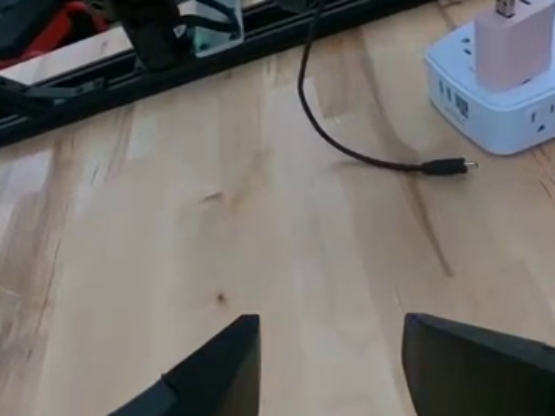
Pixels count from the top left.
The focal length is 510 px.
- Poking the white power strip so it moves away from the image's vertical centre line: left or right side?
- Left
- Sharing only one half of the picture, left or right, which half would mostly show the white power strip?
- Right
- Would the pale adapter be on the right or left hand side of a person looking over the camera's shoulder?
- Right
